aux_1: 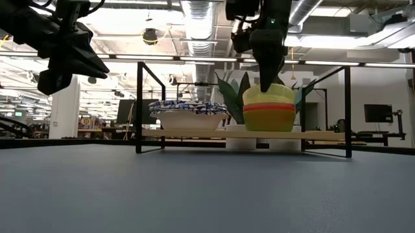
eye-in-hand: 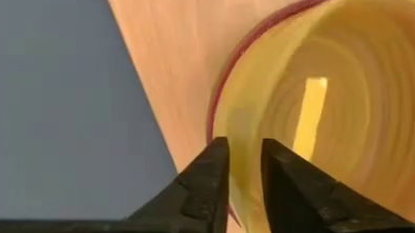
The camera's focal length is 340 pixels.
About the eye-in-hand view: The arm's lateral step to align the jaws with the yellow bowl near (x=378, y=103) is 6.7 cm right.
